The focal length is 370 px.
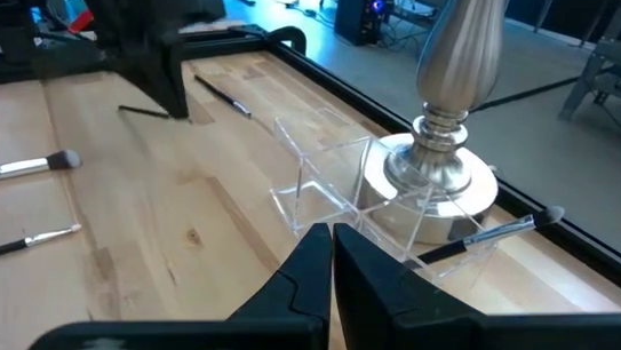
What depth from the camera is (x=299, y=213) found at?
1.111ft

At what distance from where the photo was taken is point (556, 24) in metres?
4.00

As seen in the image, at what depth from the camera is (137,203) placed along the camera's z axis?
1.068 feet

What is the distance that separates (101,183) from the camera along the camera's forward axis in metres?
0.34

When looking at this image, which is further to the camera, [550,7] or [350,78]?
[550,7]

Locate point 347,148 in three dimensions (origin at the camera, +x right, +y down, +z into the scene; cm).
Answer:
(4.2, -3.1, 43.6)

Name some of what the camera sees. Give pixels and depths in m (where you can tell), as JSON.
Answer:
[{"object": "small clear holder", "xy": [327, 193]}, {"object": "brush", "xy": [487, 238], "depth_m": 0.224}]

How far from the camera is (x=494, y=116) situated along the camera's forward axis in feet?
8.20

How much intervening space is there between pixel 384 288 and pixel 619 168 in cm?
268.9

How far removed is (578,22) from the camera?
3.84m

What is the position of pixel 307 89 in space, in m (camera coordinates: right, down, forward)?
(-0.005, -0.126, 0.552)

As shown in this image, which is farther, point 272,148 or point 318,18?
point 318,18

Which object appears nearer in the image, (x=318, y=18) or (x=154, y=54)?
(x=154, y=54)

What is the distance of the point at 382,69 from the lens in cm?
291.3

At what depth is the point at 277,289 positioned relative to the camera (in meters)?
0.07

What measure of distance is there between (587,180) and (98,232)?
2363mm

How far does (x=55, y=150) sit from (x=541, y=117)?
288.7 cm

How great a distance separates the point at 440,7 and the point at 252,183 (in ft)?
10.19
